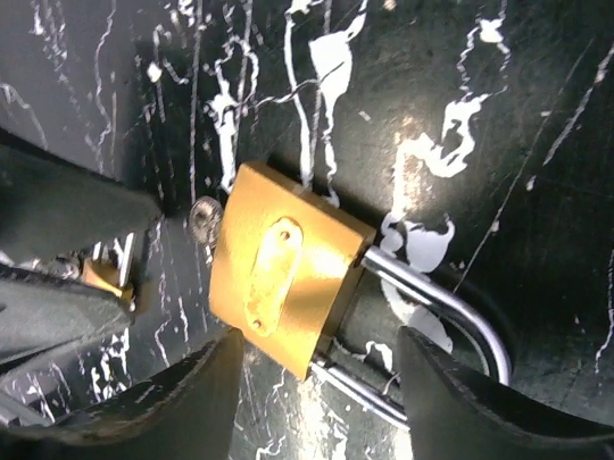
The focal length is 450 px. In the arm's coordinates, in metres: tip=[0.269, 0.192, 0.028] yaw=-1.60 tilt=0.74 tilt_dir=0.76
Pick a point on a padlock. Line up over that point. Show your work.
Padlock: pixel (291, 252)
Where the gripper would land: (323, 332)
Error right in the picture ≈ -0.010 m
Error up in the picture ≈ 0.027 m
Picture right, in the arm's axes = (cos(yaw), sin(yaw)) = (cos(-1.60), sin(-1.60)) = (-0.029, -1.000)
Picture up, in the arm's axes = (-sin(yaw), cos(yaw)) = (1.000, -0.029)
Move = error right × picture right + error up × picture up = -0.010 × (-0.029, -1.000) + 0.027 × (1.000, -0.029) = (0.027, 0.009) m
New position = tip + move = (0.269, 0.192) + (0.027, 0.009) = (0.296, 0.201) m
Length of the move = √(0.027² + 0.009²) = 0.028 m
Lined up to begin with (within 0.02 m)? 0.028 ≥ 0.02, so no
